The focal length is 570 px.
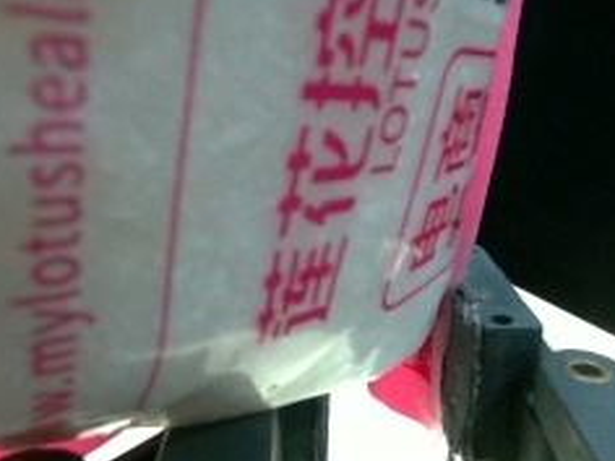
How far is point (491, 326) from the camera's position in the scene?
7.2 centimetres

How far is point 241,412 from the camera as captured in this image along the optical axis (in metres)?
0.064

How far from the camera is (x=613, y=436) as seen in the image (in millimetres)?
58

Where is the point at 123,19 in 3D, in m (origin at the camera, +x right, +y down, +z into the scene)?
(-0.013, -0.015, 0.041)

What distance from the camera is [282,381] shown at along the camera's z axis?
0.215 feet

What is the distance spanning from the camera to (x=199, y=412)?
0.201ft

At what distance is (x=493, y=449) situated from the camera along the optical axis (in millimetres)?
78

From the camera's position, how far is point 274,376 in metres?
0.064

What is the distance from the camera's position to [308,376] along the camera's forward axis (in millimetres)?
68

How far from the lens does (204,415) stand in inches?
2.43

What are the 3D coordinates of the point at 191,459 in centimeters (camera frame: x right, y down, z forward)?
(-1.2, 2.3, 5.7)
